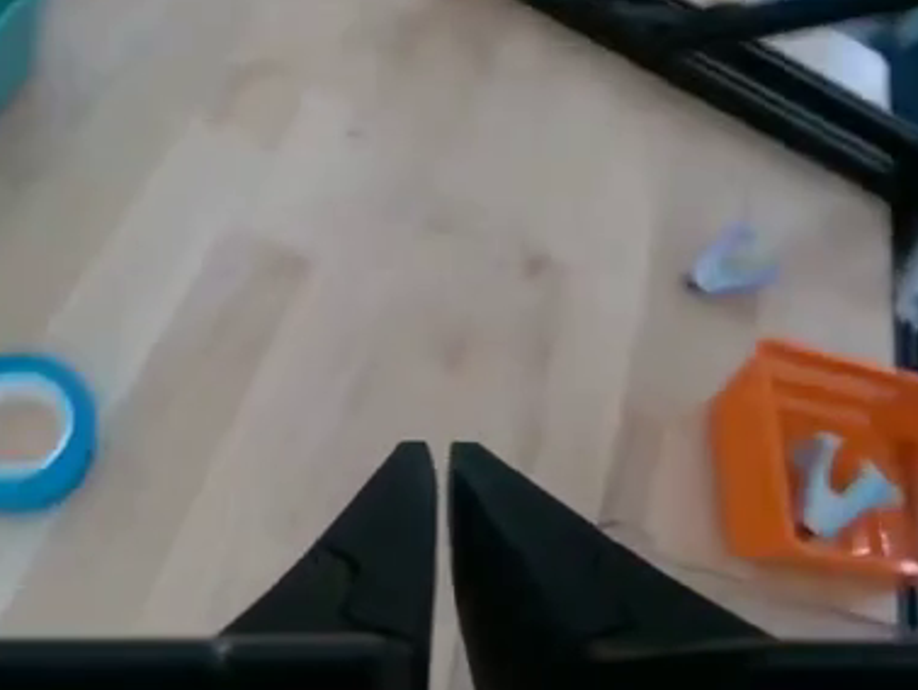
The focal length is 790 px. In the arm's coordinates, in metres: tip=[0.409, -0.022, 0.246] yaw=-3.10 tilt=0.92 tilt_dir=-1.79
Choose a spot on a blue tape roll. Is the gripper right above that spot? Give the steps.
Blue tape roll: pixel (30, 489)
Going straight down, the gripper lands at: (195, 676)
Error right in the image ≈ -0.073 m
Error up in the image ≈ 0.062 m
Image right, in the arm's axes = (cos(yaw), sin(yaw)) = (cos(-3.10), sin(-3.10)) = (-0.999, -0.042)
Image up, in the arm's axes = (-sin(yaw), cos(yaw)) = (0.042, -0.999)
Move = error right × image right + error up × image up = -0.073 × (-0.999, -0.042) + 0.062 × (0.042, -0.999) = (0.076, -0.059) m
New position = tip + move = (0.409, -0.022) + (0.076, -0.059) = (0.485, -0.081) m
Length of the move = √(0.076² + (-0.059)²) = 0.096 m
Lined up (within 0.02 m)? 0.096 ≥ 0.02, so no
